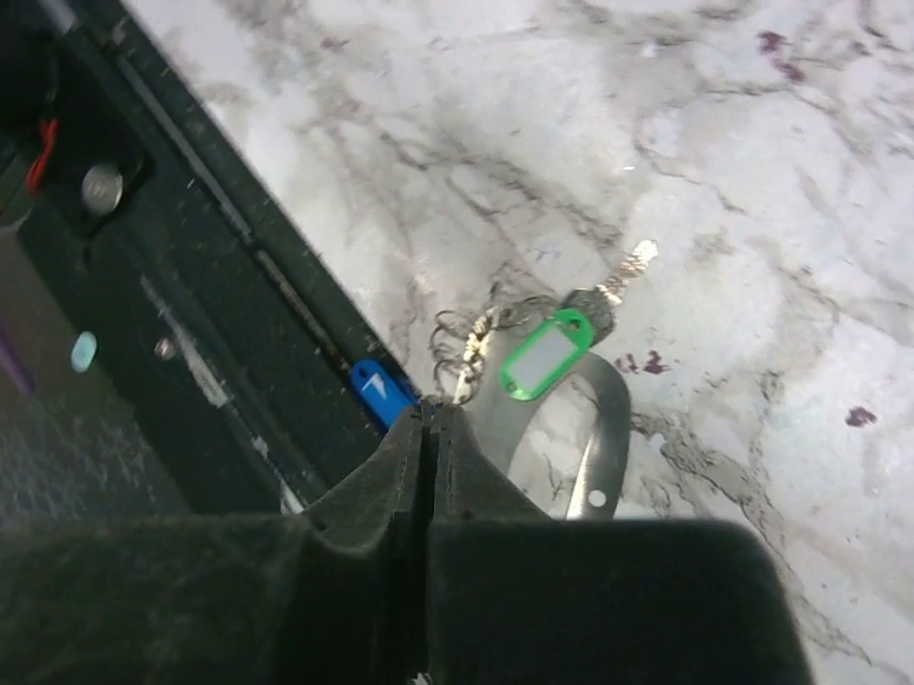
When the green-tagged key at (537,364) is pulled away from the blue-tagged key at (382,393), which side of the green-tagged key at (537,364) goes first, right or left?
Right
Pulling a string tight with the blue-tagged key at (382,393) as the anchor and the green-tagged key at (537,364) as the far end, which way does it stretch in the image, left or right?
Right
